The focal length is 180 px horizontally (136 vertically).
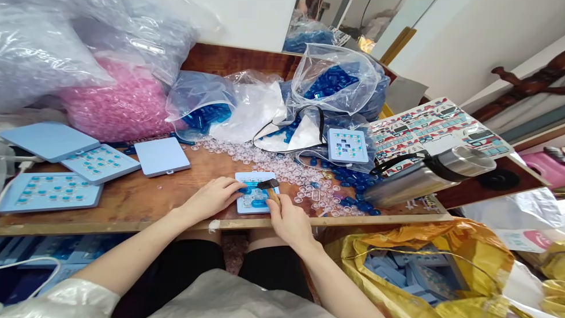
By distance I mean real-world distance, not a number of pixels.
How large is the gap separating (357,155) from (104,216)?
0.60m

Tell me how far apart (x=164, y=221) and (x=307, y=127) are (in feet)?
1.49

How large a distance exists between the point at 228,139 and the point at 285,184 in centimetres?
22.4

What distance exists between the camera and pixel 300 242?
28.8 centimetres

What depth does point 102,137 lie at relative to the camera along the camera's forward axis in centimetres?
38.9

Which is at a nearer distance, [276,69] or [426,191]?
[426,191]

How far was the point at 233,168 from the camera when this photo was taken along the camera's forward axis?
1.507 ft

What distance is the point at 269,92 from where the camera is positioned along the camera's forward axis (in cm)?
60.6

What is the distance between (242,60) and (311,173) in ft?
1.90

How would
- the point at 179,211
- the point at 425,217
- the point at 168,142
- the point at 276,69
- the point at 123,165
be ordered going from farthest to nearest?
the point at 276,69, the point at 425,217, the point at 168,142, the point at 123,165, the point at 179,211

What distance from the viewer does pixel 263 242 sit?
45.2 centimetres

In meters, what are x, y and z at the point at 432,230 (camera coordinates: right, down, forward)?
(0.398, 0.255, 0.531)

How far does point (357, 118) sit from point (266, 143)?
295 millimetres

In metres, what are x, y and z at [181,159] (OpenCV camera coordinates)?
(-0.244, 0.000, 0.413)

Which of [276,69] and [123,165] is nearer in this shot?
[123,165]

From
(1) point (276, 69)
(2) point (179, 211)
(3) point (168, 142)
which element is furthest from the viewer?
(1) point (276, 69)

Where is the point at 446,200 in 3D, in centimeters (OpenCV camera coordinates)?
(42.4, 14.7, 52.8)

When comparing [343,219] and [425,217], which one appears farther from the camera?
[425,217]

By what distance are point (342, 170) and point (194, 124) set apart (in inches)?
18.03

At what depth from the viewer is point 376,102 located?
571 mm

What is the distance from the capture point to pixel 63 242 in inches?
15.29

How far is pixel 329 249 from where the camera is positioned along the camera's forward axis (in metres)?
0.58

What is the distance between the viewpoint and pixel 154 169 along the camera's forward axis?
1.227 feet
